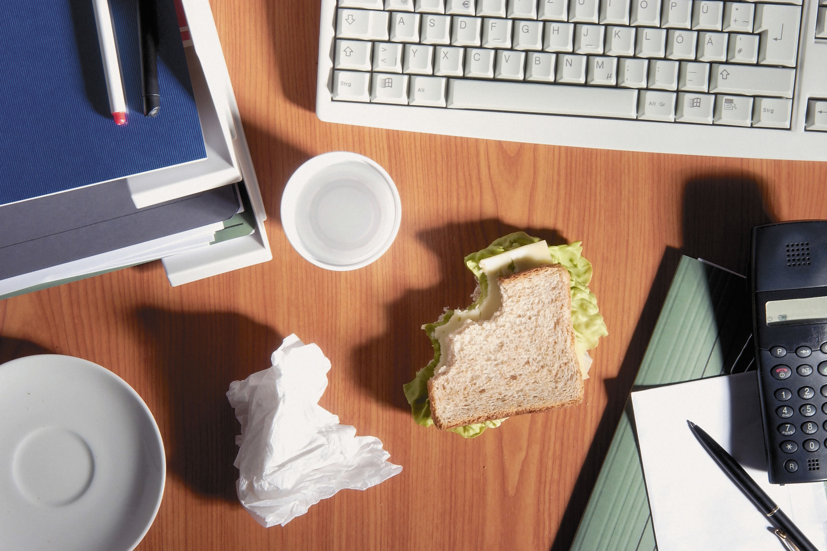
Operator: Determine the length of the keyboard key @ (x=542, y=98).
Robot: I'd say 11.2 cm.
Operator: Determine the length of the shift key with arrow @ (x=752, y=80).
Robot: I'd say 5.0 cm.
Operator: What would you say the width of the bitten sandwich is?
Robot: My estimate is 11.6 cm.
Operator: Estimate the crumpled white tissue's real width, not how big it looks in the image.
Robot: 10.1 cm, roughly.
